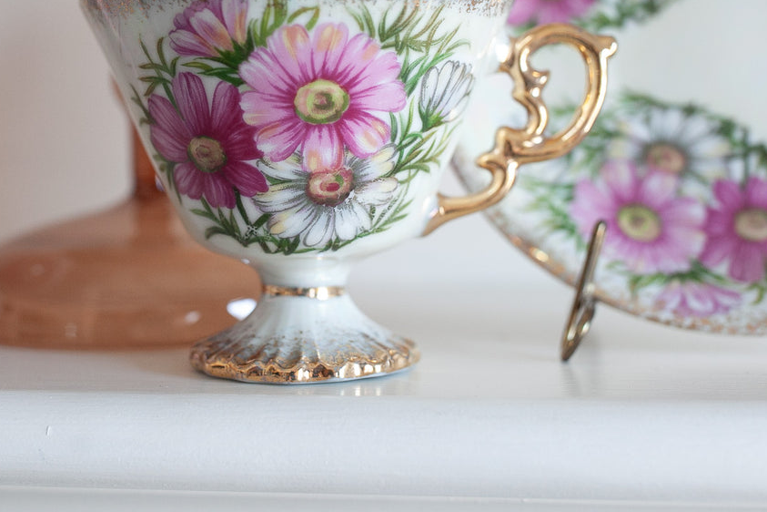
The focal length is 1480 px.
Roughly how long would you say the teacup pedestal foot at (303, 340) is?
Maybe 1.9 in.
